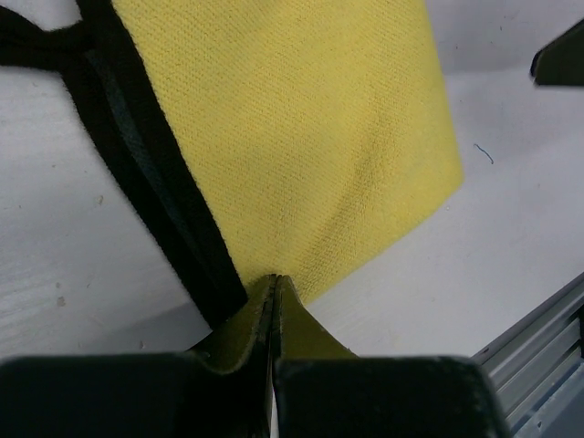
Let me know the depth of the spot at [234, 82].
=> It's 5.1 inches away.
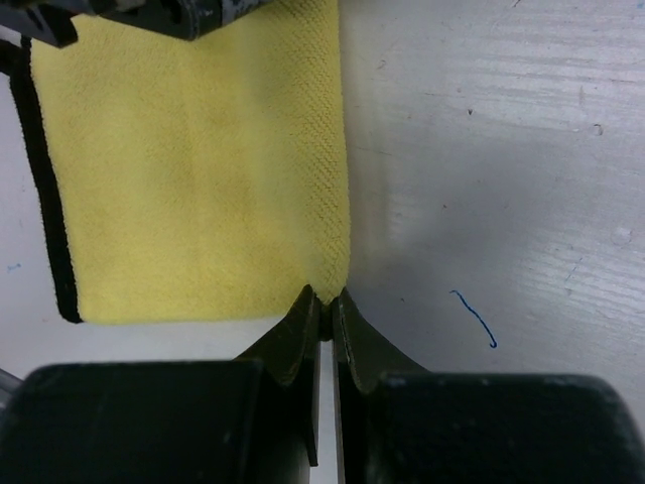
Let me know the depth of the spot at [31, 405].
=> It's 1.2 inches away.
